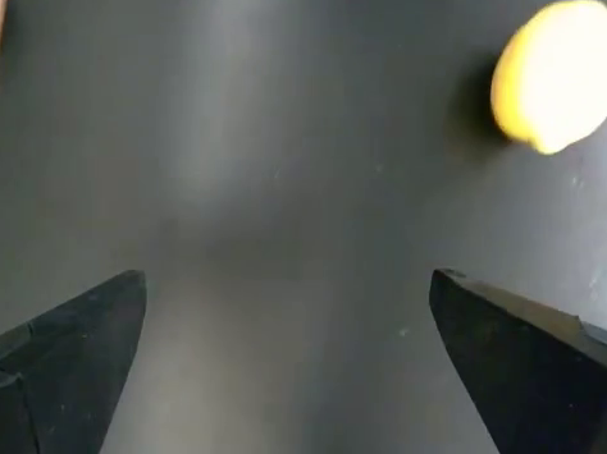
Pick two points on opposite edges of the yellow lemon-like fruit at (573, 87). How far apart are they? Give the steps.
Actual size ≈ 7.6 cm
Edges: (516, 31), (605, 119)
Size in pixels = √((605 - 516)² + (119 - 31)²) = 125 px
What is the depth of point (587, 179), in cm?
29.0
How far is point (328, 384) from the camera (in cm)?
27.7
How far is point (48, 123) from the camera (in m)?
0.26
